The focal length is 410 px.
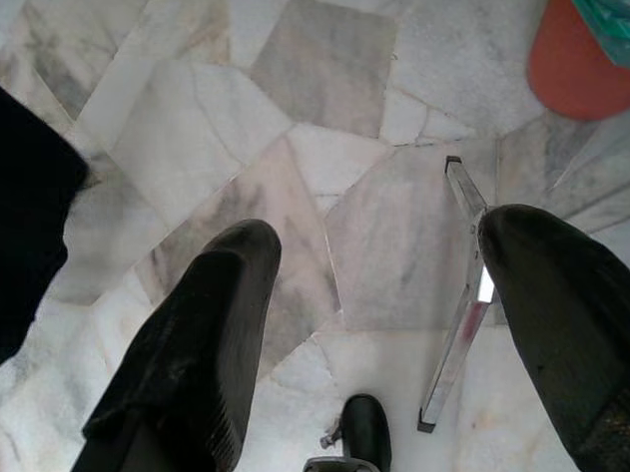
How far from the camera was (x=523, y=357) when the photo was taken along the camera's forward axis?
87mm

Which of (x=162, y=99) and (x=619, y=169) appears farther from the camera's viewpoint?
(x=162, y=99)

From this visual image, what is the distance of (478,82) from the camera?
26.53 inches

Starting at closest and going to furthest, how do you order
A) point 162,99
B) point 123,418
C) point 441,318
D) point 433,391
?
1. point 123,418
2. point 433,391
3. point 441,318
4. point 162,99

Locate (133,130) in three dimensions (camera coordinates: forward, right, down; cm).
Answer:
(79.6, -36.1, -21.1)

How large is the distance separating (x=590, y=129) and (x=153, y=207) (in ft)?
2.493

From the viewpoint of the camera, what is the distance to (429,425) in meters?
0.590

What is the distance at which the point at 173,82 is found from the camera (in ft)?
2.614

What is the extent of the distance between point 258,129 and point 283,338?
1.230 ft

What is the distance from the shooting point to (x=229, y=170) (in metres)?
0.732

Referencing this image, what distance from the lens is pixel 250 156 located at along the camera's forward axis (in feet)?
2.391

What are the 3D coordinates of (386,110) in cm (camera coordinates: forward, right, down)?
(69.3, 12.5, -21.8)

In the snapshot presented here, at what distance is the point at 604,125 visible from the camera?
63.4 centimetres

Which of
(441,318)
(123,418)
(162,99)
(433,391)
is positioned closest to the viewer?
(123,418)

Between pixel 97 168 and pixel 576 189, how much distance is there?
861 mm

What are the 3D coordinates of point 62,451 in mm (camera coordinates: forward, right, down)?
(698, -436, 372)

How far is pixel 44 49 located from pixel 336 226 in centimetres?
75.8

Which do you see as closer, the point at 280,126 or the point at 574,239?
the point at 574,239

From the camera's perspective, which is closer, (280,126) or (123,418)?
(123,418)

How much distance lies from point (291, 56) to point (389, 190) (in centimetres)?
32.0

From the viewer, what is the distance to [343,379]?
634mm

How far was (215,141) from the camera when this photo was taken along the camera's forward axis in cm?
75.0

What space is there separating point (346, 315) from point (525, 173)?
366mm
